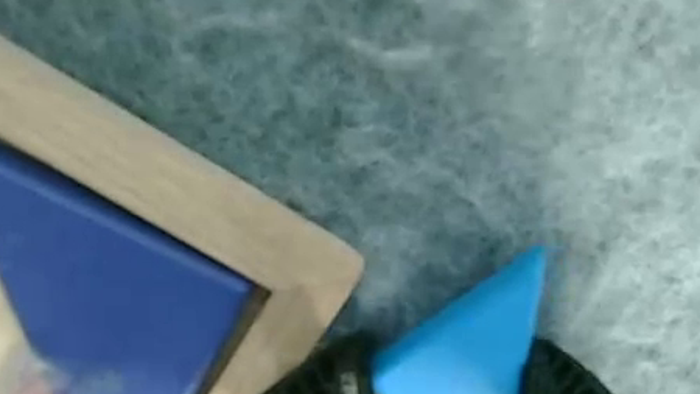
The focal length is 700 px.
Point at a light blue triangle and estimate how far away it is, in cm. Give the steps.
Location: (458, 360)
Opposite edges: (377, 359), (519, 386)
Size in the image = √((519 − 377)² + (386 − 359)²) = 145 px
True size ≈ 2.3 cm
Depth = focal length × true size ÷ size in the image = 700 × 2.3 ÷ 145 = 11.1 cm
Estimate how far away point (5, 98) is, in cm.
9.8
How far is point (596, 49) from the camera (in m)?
0.10
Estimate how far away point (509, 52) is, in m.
0.10
